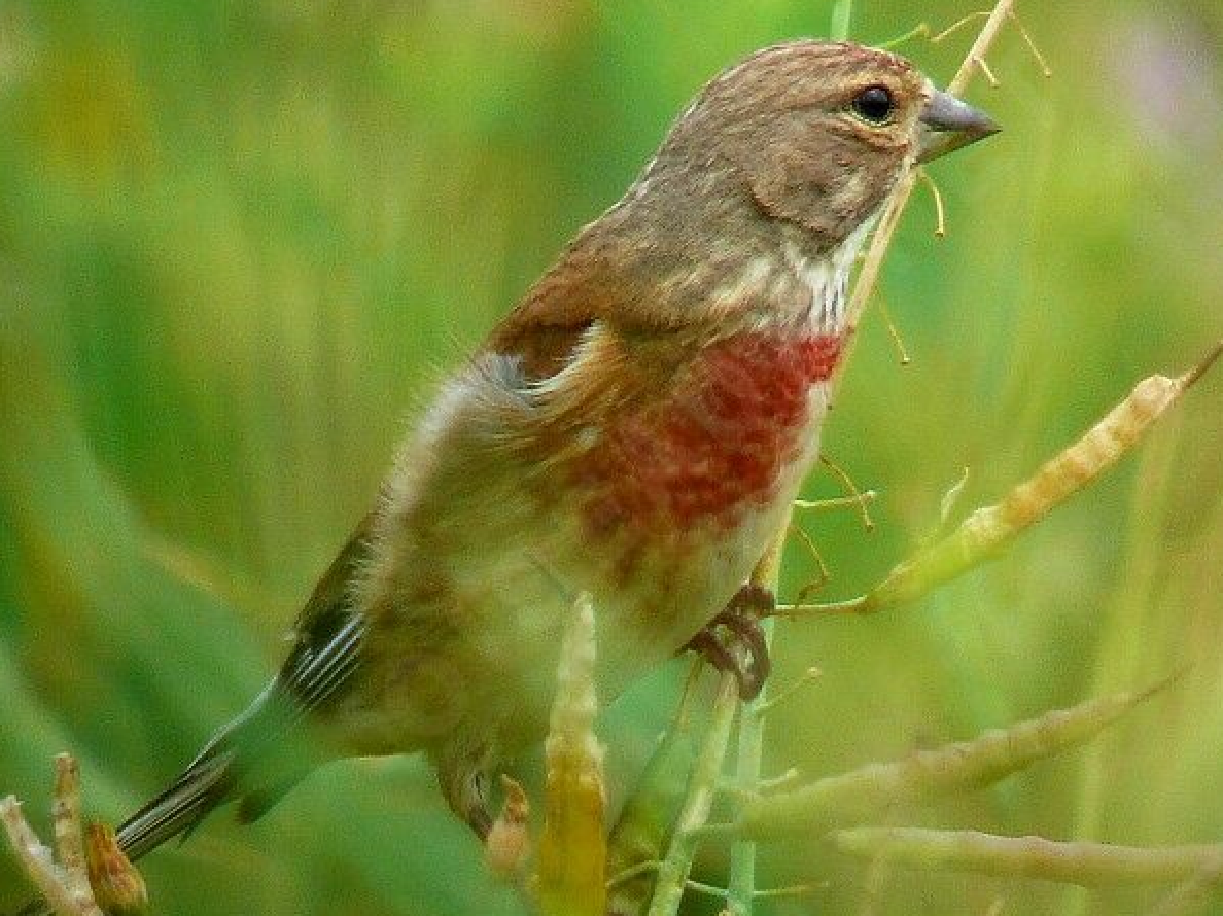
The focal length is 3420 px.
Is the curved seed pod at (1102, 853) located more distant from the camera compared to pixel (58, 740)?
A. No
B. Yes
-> A. No
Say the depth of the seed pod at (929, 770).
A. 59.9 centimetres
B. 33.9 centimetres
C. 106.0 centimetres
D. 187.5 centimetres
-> B. 33.9 centimetres
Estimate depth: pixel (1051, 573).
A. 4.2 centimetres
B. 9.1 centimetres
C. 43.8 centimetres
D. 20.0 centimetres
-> C. 43.8 centimetres
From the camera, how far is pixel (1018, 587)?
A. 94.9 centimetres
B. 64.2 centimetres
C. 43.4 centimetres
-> C. 43.4 centimetres
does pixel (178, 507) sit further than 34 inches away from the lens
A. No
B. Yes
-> A. No
